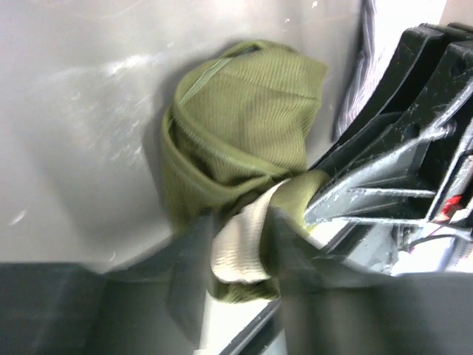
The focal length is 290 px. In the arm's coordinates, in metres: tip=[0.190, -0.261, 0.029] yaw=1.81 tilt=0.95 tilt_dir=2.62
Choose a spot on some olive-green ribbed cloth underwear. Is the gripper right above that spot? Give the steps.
Olive-green ribbed cloth underwear: at (239, 118)
Spot straight below the gripper: (219, 206)
Offset right in the picture ≈ 0.003 m
Offset up in the picture ≈ 0.049 m
Picture right, in the arm's axes = (cos(yaw), sin(yaw)) = (cos(1.81), sin(1.81)) = (-0.237, 0.972)
Picture up, in the arm's axes = (-sin(yaw), cos(yaw)) = (-0.972, -0.237)
Move = offset right · picture right + offset up · picture up = 0.003 · (-0.237, 0.972) + 0.049 · (-0.972, -0.237) = (-0.048, -0.009) m
Goal = tip + move = (0.190, -0.261) + (-0.048, -0.009) = (0.142, -0.270) m
Distance to move = √((-0.048)² + (-0.009)²) = 0.049 m
Lined up (within 0.02 m)? 0.049 ≥ 0.02, so no
